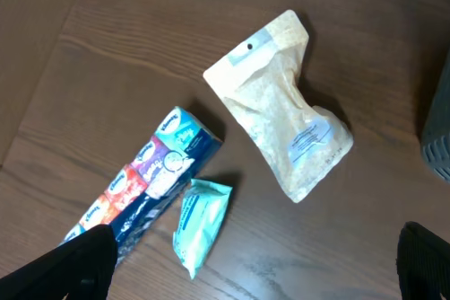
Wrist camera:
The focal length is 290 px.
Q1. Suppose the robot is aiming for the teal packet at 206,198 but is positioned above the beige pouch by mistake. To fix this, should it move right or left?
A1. left

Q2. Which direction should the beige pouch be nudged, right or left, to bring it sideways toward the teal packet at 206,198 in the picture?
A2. left

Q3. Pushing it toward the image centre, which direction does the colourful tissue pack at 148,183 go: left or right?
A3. right

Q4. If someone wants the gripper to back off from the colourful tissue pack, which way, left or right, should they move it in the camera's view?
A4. right

